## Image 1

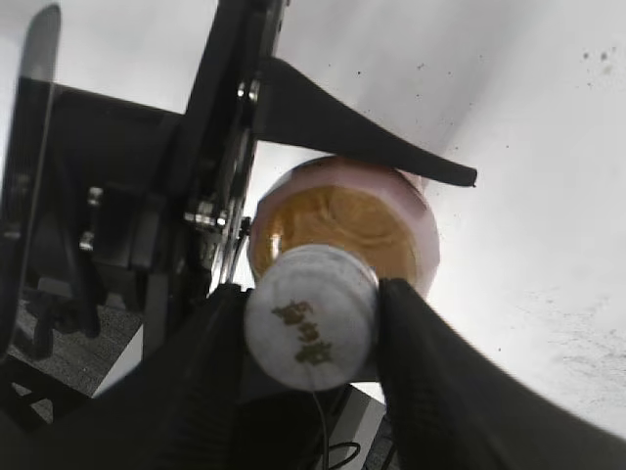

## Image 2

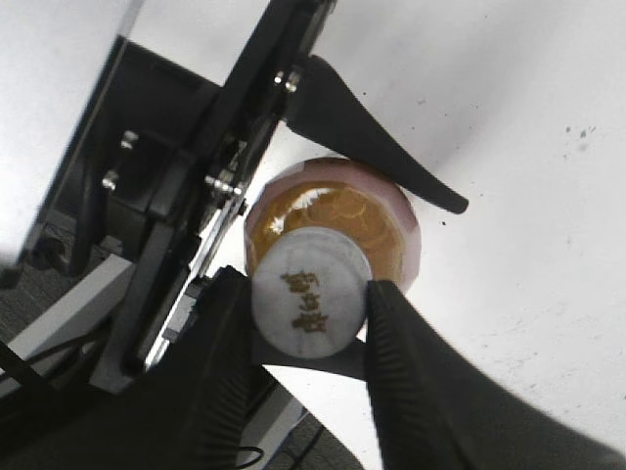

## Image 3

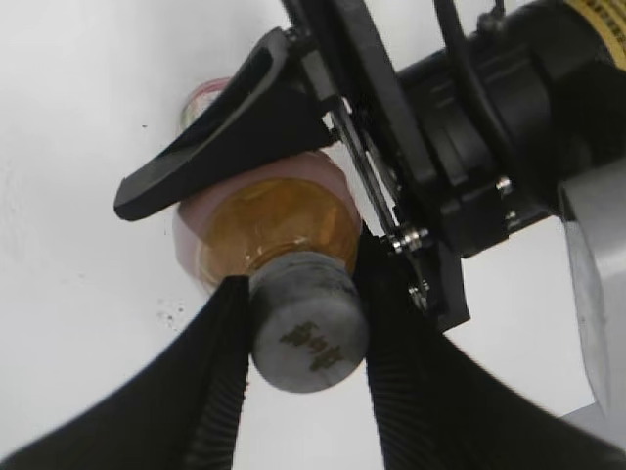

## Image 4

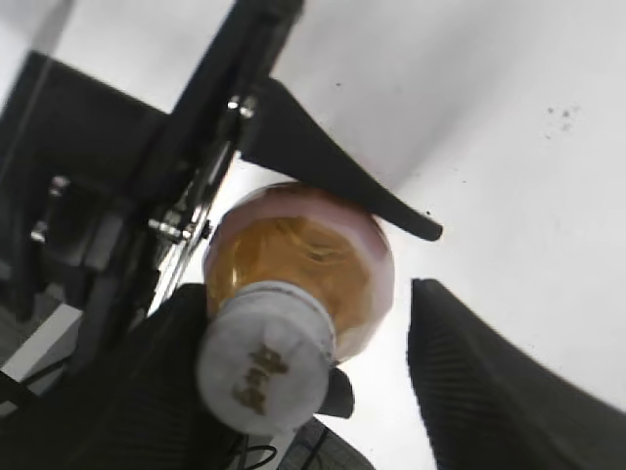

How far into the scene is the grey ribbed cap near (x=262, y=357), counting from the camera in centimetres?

The camera is 9.7 cm from the grey ribbed cap near (x=262, y=357).

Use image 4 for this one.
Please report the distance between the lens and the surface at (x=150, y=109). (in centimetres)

It's about 13.2 cm away.

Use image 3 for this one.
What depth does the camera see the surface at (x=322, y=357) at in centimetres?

Somewhere near 10.8 cm.

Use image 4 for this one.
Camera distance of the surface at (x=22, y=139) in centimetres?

It's roughly 11.8 cm from the lens.

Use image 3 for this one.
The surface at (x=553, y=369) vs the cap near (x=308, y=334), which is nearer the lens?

It looks like the cap near (x=308, y=334) is nearer.

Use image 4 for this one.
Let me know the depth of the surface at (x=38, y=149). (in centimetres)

11.8 cm or so.

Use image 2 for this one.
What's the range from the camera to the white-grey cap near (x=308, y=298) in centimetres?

It's 10.7 cm away.

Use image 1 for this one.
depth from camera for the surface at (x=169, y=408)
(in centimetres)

It's about 6.8 cm away.

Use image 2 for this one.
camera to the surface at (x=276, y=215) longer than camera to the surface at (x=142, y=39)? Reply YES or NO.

NO.

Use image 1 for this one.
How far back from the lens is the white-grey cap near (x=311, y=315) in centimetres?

Somewhere near 10.1 cm.

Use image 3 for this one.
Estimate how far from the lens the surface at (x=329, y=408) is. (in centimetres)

About 43.1 cm from the camera.

